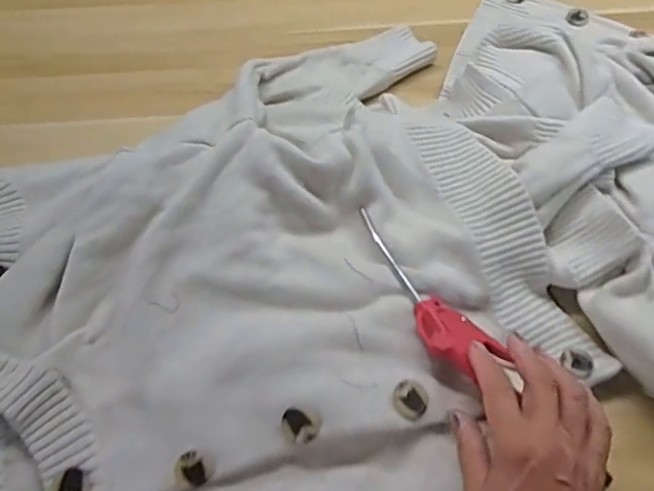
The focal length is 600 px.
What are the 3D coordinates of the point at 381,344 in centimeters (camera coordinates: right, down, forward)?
(4.1, 7.4, 47.7)

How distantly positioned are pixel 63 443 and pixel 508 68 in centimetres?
56.3

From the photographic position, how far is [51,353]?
0.47 metres

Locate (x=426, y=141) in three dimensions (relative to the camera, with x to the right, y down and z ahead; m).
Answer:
(0.094, -0.102, 0.576)

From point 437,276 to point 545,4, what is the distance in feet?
1.64

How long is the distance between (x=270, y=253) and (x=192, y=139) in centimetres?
13.5

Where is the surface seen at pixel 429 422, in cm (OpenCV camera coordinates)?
(7.3, 12.7, 45.8)

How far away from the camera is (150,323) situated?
48.4cm

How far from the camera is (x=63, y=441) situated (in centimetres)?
45.1

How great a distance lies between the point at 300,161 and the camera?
0.52 meters

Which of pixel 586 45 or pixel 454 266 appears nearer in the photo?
pixel 454 266

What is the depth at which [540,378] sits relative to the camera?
0.43m

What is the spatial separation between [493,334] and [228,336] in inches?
9.02

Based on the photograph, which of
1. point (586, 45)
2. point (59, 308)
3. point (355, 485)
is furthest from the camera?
point (586, 45)

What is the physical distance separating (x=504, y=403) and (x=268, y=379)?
0.17 m

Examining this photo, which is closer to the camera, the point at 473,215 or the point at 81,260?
the point at 81,260

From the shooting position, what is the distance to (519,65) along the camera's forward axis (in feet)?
2.18

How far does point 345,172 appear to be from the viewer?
541 millimetres

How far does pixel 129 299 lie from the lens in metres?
0.49

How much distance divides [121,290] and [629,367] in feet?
1.39

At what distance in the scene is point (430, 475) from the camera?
0.44m

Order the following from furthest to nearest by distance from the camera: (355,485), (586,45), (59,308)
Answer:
(586,45) > (59,308) > (355,485)
